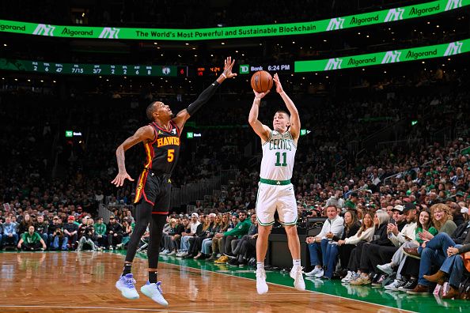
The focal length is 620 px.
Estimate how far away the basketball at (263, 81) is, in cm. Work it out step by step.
Endpoints: (261, 70), (261, 93)
True size ≈ 27.8 cm
Apparent size = 93 - 70 = 23 px
Distance from the camera = focal length · true size / apparent size = 620 · 27.8 / 23 = 749.4 cm
